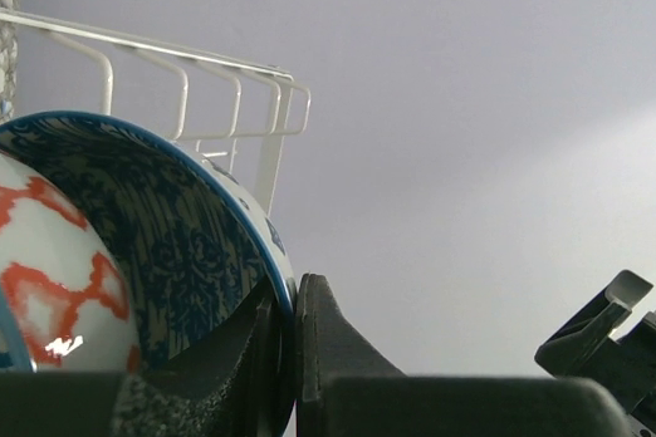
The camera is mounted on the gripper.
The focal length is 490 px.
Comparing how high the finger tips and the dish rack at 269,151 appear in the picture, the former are lower.
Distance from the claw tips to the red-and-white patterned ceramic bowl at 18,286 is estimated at 7.9 cm.
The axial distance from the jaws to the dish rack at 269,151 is 16.3 cm.
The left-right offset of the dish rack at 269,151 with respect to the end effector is 2.1 cm left.
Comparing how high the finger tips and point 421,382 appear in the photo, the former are higher.
